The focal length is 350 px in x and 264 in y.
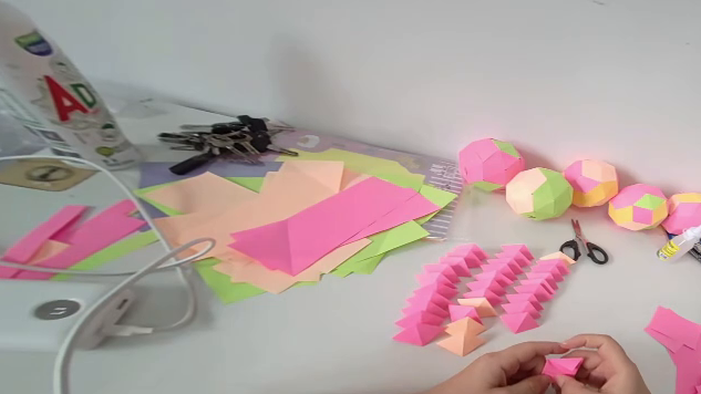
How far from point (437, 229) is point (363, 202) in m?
0.100

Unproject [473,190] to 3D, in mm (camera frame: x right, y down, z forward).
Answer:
(158, -25, 534)

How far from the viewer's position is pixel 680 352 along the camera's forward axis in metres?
0.264

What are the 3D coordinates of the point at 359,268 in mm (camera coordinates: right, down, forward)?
(1, 99, 427)

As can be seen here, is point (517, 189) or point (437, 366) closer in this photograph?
point (437, 366)

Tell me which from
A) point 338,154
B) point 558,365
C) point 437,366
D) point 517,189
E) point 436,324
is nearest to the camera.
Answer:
point 558,365

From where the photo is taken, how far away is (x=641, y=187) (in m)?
0.438

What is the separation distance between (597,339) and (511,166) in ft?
1.102

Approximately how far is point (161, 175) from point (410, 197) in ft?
0.818

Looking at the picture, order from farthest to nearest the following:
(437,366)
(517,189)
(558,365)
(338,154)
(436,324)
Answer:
(338,154)
(517,189)
(436,324)
(437,366)
(558,365)

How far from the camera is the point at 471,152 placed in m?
0.522

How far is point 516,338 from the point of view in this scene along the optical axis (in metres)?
0.320

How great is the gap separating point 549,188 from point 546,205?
0.095 feet

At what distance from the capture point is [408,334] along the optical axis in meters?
0.338

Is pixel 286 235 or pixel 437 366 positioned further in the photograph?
pixel 286 235

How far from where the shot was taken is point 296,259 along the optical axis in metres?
0.443

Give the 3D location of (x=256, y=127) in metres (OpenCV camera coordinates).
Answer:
(-0.102, -0.112, 0.639)

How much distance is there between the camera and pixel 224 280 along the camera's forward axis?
1.420ft

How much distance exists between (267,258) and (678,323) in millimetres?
484

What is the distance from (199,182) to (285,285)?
0.647ft

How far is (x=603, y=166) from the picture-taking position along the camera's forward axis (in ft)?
1.466

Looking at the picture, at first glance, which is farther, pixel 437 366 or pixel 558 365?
pixel 437 366

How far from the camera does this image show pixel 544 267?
0.386m
